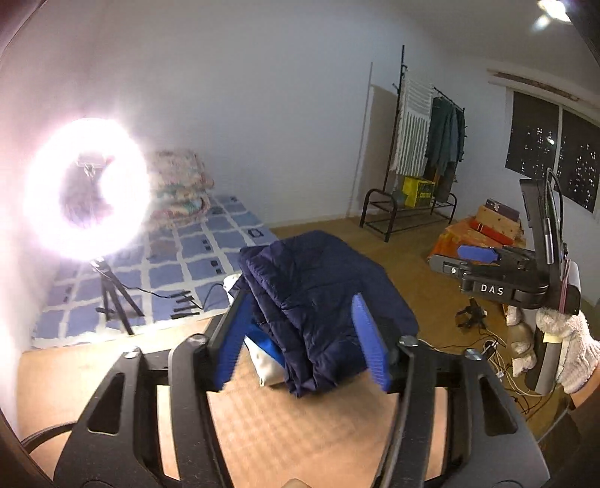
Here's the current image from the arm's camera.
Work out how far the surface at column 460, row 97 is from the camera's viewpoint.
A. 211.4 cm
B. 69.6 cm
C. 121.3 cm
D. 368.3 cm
A
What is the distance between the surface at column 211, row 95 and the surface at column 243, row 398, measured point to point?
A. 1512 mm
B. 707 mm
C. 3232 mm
A
